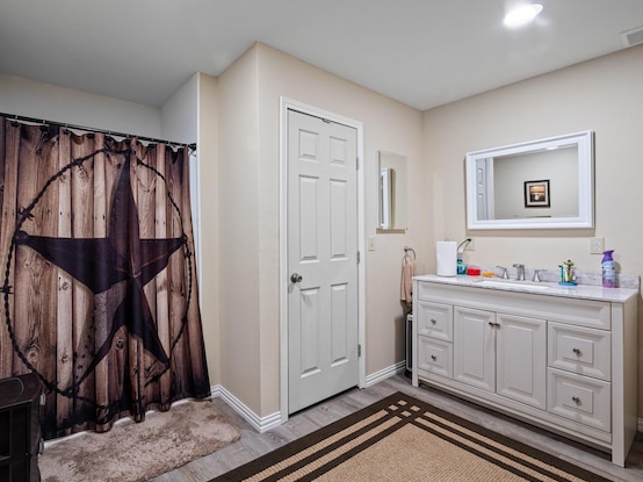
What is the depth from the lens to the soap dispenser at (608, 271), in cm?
221.1
